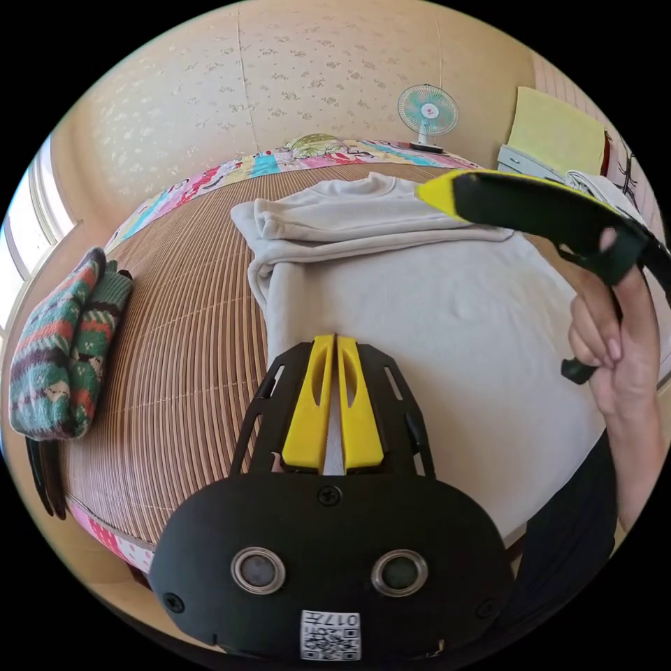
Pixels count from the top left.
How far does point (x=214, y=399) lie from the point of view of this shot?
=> About 0.138 m
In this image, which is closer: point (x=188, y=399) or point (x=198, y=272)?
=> Point (x=188, y=399)
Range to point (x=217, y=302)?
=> About 0.191 m
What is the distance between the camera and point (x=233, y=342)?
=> About 0.164 m
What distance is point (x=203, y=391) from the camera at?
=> About 0.142 m
